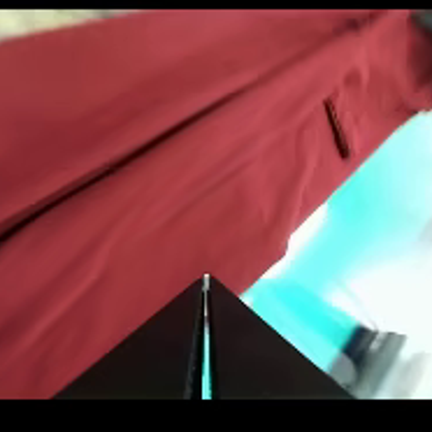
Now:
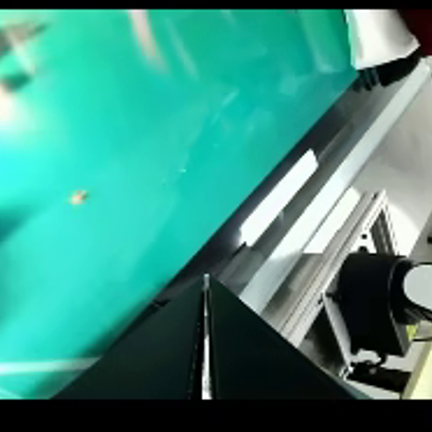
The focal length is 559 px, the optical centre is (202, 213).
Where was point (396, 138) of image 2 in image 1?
out of view
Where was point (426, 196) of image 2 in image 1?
out of view
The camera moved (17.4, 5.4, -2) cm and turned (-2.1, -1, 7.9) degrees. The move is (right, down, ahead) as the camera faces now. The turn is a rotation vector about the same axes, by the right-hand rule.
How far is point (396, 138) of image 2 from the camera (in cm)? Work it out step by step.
Match in image 1: out of view, so can't triangulate
Depth by eye ~ 96.2 cm
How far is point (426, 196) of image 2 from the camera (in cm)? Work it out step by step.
Match in image 1: out of view, so can't triangulate
Depth by eye ~ 107.8 cm
